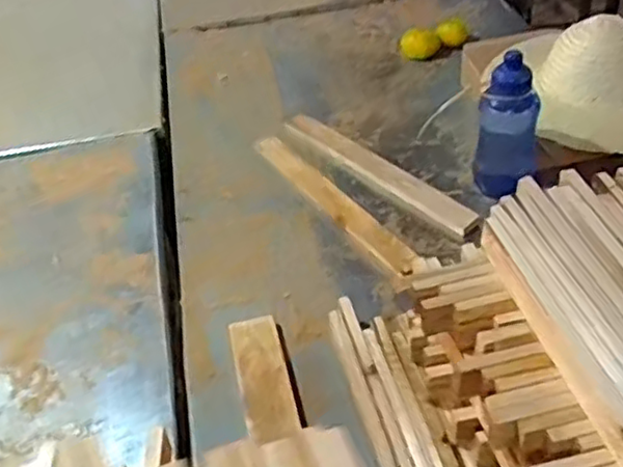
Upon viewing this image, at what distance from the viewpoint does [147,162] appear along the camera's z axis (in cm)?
136.7

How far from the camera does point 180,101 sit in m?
1.65

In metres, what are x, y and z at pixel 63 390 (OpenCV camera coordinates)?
(-0.343, 0.218, 0.991)

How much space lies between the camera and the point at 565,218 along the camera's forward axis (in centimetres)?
84.2

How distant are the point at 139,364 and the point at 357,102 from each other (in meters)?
0.76

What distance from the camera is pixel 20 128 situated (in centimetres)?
152.1

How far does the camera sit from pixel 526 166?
1.17 metres

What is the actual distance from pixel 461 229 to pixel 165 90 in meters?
0.83

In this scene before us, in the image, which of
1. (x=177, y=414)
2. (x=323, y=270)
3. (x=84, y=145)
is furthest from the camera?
(x=84, y=145)

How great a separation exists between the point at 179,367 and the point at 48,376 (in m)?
0.18

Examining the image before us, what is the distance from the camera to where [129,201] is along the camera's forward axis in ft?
4.22

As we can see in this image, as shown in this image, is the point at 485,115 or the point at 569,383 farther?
the point at 485,115

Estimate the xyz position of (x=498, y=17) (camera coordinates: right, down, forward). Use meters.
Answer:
(0.495, -0.571, 1.853)

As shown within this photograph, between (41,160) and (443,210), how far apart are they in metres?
0.82

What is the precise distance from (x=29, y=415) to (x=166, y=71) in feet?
3.30

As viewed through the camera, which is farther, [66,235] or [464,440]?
[66,235]

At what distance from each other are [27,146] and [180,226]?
46.0 centimetres

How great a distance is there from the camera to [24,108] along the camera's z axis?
1.55 m

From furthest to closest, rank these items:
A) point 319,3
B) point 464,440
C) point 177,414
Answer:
point 319,3 → point 177,414 → point 464,440

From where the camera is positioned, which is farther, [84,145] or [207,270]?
[84,145]

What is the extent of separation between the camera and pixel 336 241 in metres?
1.20

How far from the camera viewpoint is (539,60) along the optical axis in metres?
1.39

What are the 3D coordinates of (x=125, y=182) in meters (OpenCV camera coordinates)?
(-0.348, -0.096, 1.335)
